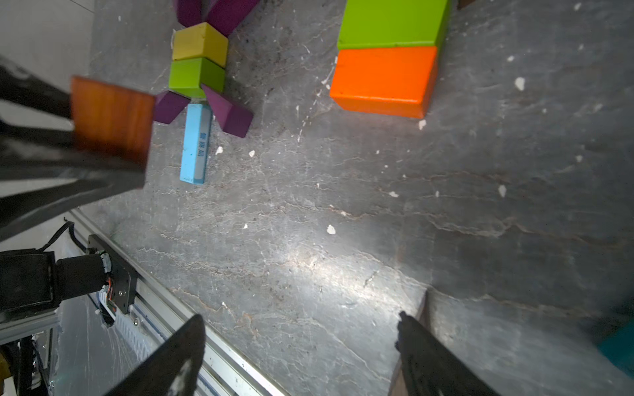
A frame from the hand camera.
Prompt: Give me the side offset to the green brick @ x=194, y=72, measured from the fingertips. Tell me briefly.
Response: Around 11.8 cm to the left.

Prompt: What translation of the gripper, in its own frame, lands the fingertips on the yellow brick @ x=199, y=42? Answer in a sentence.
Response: Measured from the fingertips in the gripper's own frame, the yellow brick @ x=199, y=42 lies 11.2 cm to the left, 12.0 cm up and 20.7 cm forward.

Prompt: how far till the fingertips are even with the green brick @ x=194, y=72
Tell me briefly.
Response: Estimated 19.9 cm.

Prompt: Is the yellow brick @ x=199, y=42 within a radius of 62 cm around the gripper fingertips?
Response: yes

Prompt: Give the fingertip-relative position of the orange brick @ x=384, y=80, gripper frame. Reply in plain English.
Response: Estimate: 4.6 cm to the right, 8.8 cm up and 8.7 cm forward.

